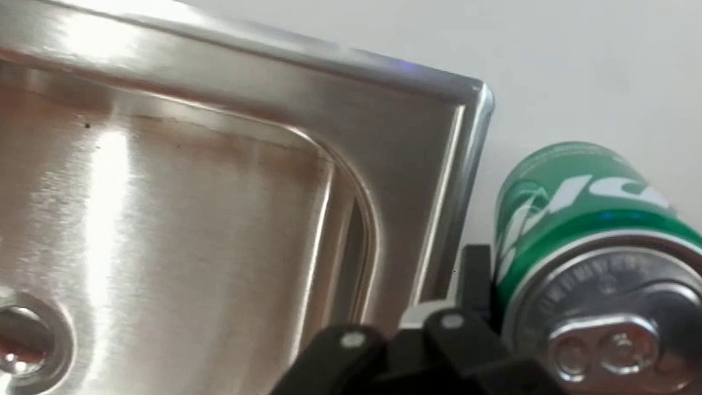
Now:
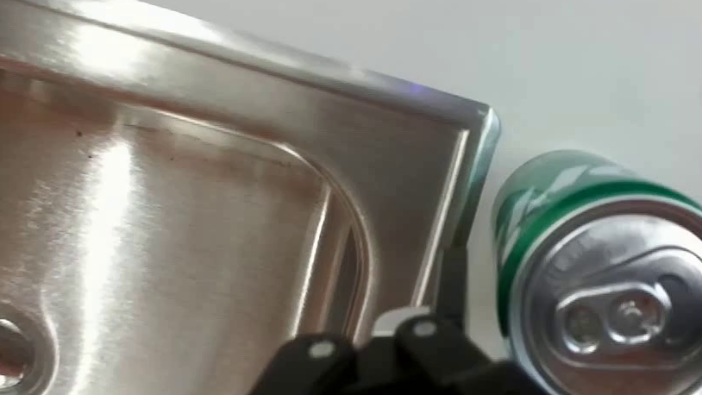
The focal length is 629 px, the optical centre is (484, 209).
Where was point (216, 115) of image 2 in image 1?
[224, 100]
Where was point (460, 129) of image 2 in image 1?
[456, 105]
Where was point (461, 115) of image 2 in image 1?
[457, 92]
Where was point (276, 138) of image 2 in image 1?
[283, 120]
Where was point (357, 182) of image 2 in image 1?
[362, 158]
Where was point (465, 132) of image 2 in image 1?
[461, 107]
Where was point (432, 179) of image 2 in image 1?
[432, 153]
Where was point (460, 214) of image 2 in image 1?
[460, 184]
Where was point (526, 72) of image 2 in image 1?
[517, 49]
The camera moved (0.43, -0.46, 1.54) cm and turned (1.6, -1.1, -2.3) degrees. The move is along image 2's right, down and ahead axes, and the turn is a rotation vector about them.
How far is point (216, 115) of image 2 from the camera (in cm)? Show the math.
Match in image 1: (224, 100)
Lens distortion: small
Without the rotation = (224, 100) rotated by (-1.6, 1.1, 2.3) degrees = (243, 109)
Shift in x = 243 - 216 = 27 px
Pixels from centre = 243 - 484 = -241 px
Depth = (focal length * move right - pixels from centre * move ahead) / shift = (629 * 0.43 - (-241) * 1.54) / 27 = (270.47 - (-371.14)) / 27 = 641.61 / 27 = 23.8 cm
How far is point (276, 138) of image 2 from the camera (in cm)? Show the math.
Match in image 1: (283, 120)
Lens distortion: small
Without the rotation = (283, 120) rotated by (-1.6, 1.1, 2.3) degrees = (300, 131)
Shift in x = 300 - 276 = 24 px
Pixels from centre = 300 - 484 = -184 px
Depth = (focal length * move right - pixels from centre * move ahead) / shift = (629 * 0.43 - (-184) * 1.54) / 24 = (270.47 - (-283.36)) / 24 = 553.83 / 24 = 23.1 cm
